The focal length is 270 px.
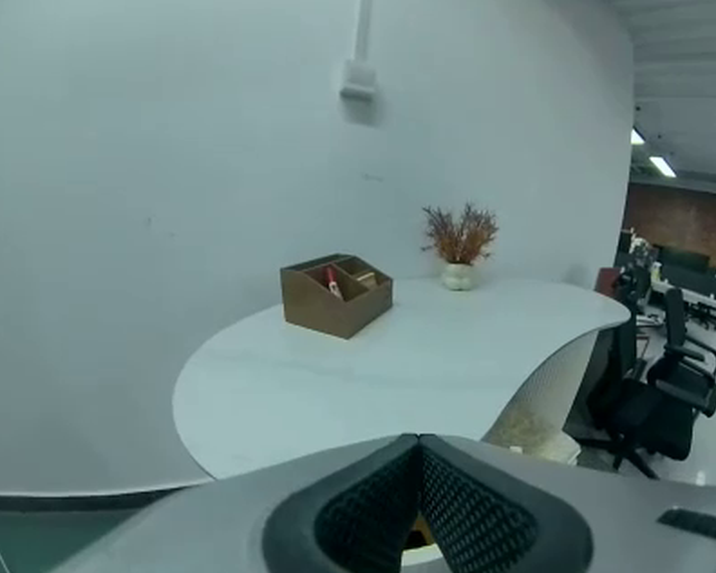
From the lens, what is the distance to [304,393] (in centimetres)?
36.5

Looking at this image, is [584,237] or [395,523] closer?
[395,523]

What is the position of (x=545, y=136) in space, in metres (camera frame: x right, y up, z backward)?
(0.786, 0.680, -0.928)

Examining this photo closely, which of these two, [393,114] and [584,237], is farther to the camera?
[584,237]

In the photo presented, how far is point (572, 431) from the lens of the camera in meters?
1.133

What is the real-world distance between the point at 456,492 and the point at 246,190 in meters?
0.744

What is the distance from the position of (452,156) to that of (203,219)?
76.3 centimetres

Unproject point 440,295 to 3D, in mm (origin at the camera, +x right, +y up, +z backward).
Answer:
(232, -25, -744)

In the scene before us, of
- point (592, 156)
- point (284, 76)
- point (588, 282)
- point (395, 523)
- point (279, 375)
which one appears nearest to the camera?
point (395, 523)

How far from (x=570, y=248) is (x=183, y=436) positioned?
1.665 meters

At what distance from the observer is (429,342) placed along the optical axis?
490mm

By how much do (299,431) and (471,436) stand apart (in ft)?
0.658

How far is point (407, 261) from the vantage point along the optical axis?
2.878 ft

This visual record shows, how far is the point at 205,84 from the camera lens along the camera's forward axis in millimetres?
560

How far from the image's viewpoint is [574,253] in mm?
1207

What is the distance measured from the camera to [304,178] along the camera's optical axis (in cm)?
70.8

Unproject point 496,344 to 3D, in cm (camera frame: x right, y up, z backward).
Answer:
(26.3, -11.2, -46.8)

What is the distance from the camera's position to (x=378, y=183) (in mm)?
775

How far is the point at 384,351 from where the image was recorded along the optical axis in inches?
18.37

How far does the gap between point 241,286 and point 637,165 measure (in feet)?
19.946

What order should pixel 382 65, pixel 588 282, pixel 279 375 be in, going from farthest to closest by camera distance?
pixel 588 282 > pixel 382 65 > pixel 279 375

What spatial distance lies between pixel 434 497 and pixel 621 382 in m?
1.477

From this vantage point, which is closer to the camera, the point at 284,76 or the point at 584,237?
the point at 284,76
